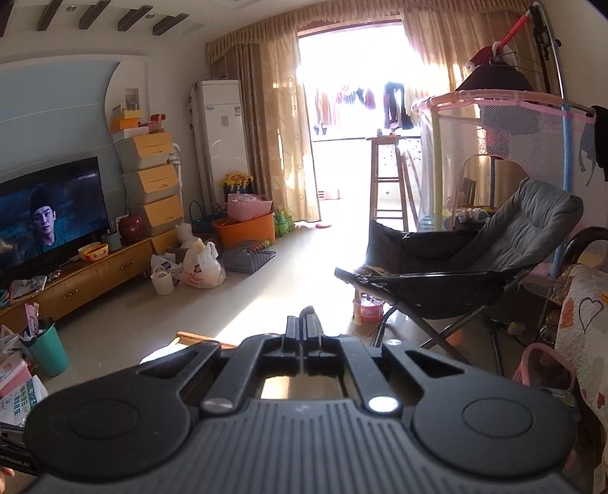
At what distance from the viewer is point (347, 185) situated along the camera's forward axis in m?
3.945

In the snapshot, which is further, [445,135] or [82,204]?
[82,204]

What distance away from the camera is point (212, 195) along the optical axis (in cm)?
273.0

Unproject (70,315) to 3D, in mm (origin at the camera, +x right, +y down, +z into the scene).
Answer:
(-1693, 397, 1515)

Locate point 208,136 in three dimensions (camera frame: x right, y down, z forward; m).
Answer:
(-0.907, -1.228, 2.444)

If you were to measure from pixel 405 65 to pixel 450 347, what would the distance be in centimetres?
251.0

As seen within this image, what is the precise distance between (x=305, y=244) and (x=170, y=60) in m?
2.384

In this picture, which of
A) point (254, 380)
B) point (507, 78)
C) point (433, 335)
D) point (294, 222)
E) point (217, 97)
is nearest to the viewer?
point (254, 380)

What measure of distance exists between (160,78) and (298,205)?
201.9 centimetres

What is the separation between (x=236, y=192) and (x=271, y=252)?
0.914m

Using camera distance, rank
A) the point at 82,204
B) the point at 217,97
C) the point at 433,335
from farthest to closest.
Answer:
the point at 217,97
the point at 82,204
the point at 433,335

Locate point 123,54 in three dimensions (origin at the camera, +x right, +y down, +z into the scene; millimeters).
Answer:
(-1621, -1896, 1632)

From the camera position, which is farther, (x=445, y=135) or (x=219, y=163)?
(x=219, y=163)

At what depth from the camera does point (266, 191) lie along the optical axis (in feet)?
9.791

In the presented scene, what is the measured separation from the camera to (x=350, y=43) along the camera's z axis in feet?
7.073

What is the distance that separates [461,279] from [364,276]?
26.2 cm

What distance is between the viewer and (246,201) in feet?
7.179

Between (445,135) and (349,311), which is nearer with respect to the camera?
(445,135)

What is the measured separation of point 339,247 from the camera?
92.65 inches

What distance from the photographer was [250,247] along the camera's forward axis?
6.891 ft

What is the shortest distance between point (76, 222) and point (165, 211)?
2.589ft

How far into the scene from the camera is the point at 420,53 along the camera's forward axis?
174.5 cm

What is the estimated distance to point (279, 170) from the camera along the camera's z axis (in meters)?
2.904
